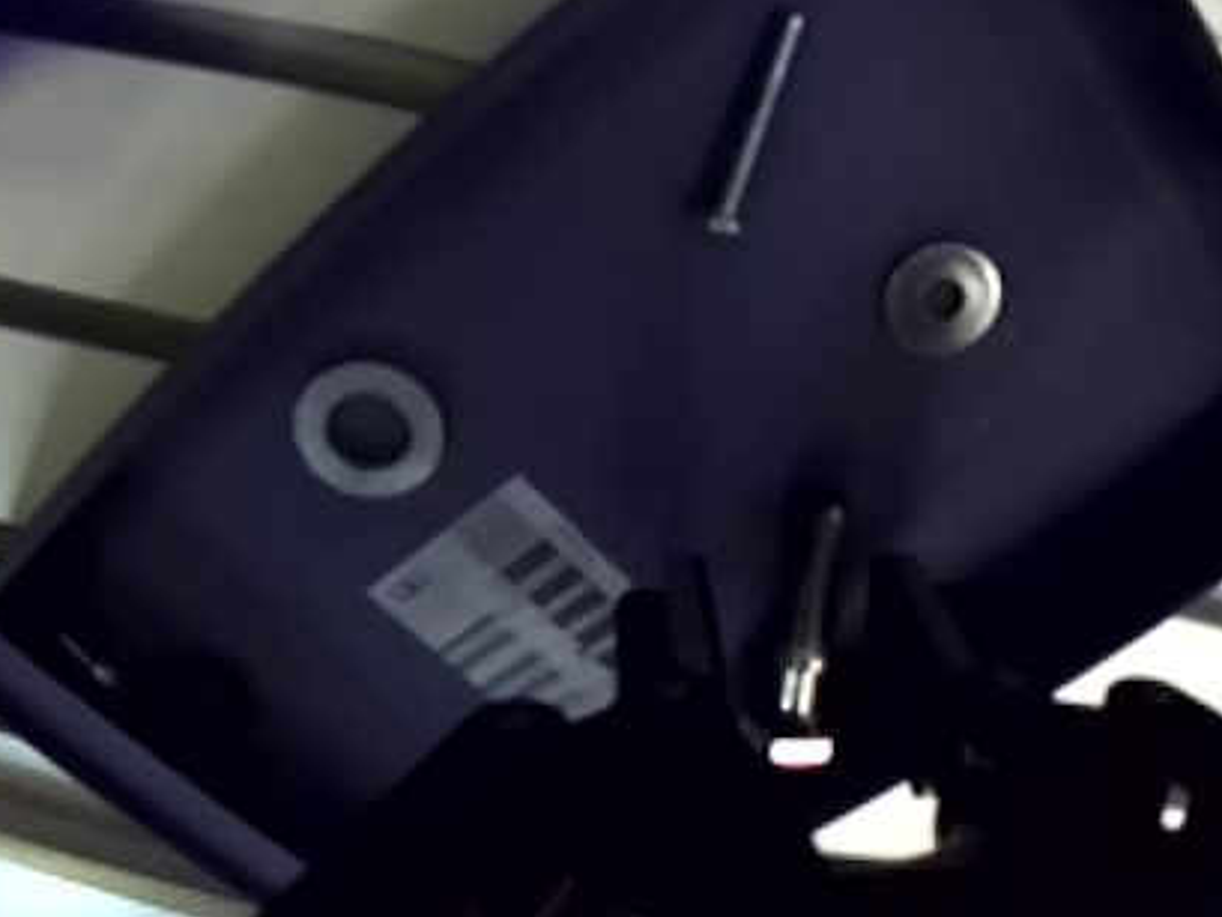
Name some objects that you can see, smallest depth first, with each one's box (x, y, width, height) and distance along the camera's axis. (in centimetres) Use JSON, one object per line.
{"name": "metal bolt", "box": [708, 12, 99, 224], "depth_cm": 15.2}
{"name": "metal flanged nut", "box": [884, 242, 120, 113], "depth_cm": 16.3}
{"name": "metal flanged nut", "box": [293, 361, 152, 138], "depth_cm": 17.5}
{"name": "metal bolt", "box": [777, 508, 69, 227], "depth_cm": 18.6}

